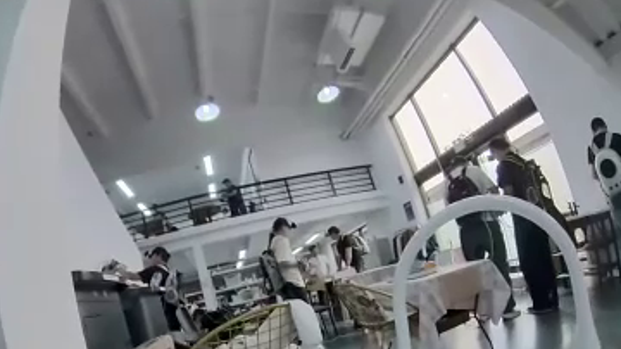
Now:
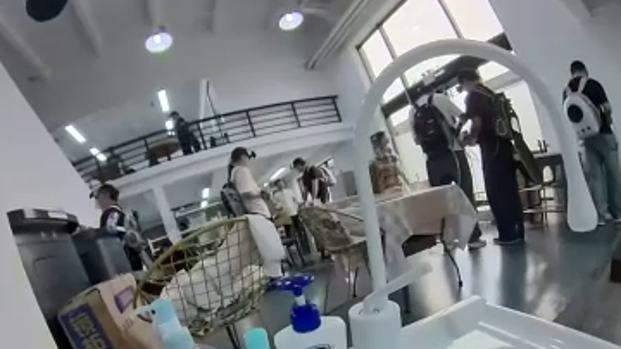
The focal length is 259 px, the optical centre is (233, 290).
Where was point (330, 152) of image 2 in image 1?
[364, 220]
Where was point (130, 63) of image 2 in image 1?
[180, 129]
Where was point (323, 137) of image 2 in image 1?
[357, 205]
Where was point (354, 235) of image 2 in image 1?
[388, 312]
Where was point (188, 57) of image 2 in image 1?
[234, 127]
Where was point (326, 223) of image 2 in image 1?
[361, 300]
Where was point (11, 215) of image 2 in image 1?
[73, 274]
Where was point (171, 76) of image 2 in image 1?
[217, 143]
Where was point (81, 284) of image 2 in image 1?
[124, 343]
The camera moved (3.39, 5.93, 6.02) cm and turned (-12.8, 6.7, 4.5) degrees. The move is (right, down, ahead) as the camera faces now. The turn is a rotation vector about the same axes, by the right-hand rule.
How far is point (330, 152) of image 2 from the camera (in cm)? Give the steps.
In image 1: (364, 220)
Lens distortion: too large to triangulate
Estimated depth ≈ 575.9 cm
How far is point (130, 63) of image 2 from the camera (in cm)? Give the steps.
In image 1: (180, 129)
Lens distortion: too large to triangulate
Estimated depth ≈ 424.6 cm
